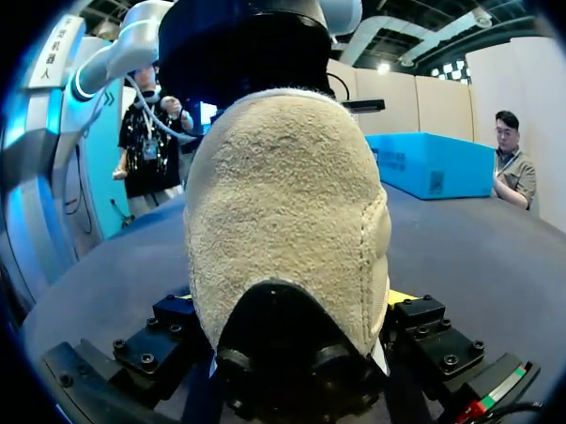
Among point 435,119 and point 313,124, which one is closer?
point 313,124

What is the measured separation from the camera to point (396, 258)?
0.171m

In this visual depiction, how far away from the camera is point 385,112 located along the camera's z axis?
1930 millimetres

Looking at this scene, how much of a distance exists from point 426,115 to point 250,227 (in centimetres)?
277.8

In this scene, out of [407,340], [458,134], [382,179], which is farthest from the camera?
[458,134]

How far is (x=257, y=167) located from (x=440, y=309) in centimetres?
9.0

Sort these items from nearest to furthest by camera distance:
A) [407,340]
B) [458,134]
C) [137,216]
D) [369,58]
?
1. [407,340]
2. [137,216]
3. [458,134]
4. [369,58]

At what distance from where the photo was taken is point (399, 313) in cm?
6.4

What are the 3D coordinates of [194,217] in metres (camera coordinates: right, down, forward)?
(-0.029, 0.002, 0.061)

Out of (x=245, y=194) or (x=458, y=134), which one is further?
(x=458, y=134)

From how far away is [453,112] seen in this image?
5.107 ft

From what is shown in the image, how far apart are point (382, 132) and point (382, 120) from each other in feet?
0.511

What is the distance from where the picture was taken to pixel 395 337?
0.202 feet

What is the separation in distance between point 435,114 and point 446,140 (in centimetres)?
238.6

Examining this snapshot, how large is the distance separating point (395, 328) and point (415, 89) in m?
2.804

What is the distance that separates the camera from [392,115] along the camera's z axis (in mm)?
1924

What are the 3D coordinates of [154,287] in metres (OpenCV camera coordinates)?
(-0.129, 0.073, 0.156)

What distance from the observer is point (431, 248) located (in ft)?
0.571

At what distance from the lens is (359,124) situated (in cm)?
204.2

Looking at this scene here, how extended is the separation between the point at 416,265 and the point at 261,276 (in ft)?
0.563

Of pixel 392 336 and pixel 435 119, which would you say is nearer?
pixel 392 336

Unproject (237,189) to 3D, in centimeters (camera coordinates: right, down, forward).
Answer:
(-1.3, -0.6, 5.5)

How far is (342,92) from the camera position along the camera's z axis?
1.758 metres
